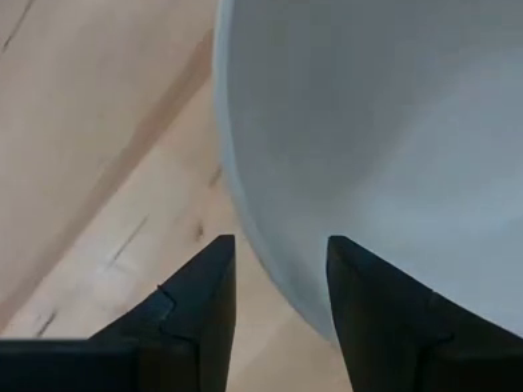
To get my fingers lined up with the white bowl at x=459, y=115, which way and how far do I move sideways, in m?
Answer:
0.067 m right
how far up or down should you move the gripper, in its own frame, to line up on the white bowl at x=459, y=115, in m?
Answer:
0.025 m up
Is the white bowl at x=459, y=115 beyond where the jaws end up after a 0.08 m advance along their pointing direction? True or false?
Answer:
False
